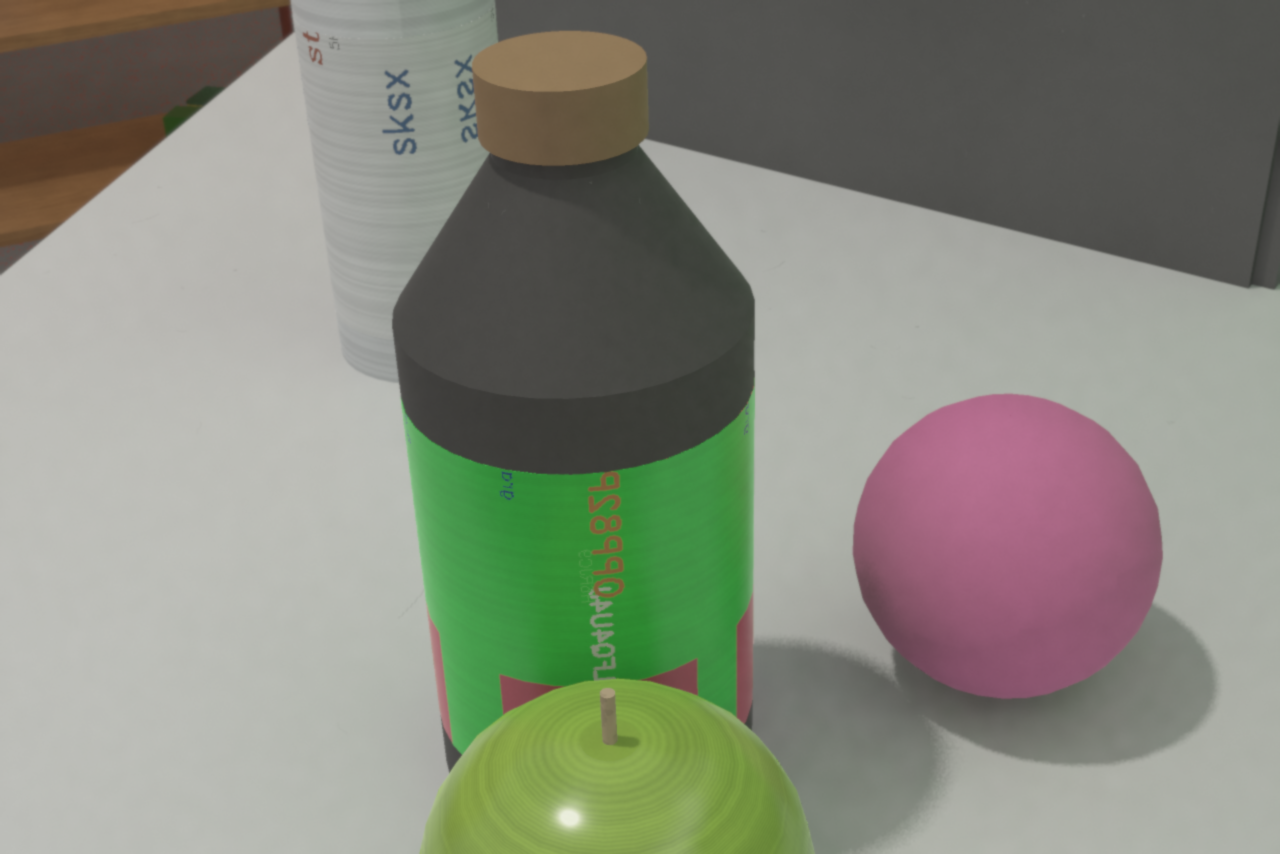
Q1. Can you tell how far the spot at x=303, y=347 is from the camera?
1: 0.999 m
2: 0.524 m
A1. 2

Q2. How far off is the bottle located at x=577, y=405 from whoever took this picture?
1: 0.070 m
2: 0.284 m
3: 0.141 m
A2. 2

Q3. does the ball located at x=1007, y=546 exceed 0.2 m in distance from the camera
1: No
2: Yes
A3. 2

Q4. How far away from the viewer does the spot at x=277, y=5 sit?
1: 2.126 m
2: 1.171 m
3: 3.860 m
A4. 1

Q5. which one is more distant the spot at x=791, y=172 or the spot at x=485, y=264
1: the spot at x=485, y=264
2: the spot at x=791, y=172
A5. 2

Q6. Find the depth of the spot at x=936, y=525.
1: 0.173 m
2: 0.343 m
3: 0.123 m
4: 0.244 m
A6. 2

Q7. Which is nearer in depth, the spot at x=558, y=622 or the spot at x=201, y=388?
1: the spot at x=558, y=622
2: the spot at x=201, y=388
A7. 1

